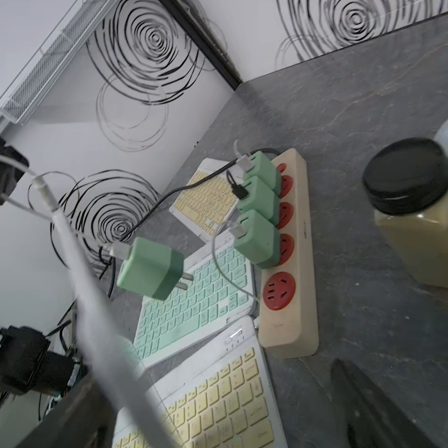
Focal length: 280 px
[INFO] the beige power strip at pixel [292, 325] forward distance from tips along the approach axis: 0.116 metres
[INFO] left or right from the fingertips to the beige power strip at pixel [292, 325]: Right
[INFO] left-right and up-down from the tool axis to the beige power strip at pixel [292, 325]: 0.057 metres to the right, 0.101 metres down
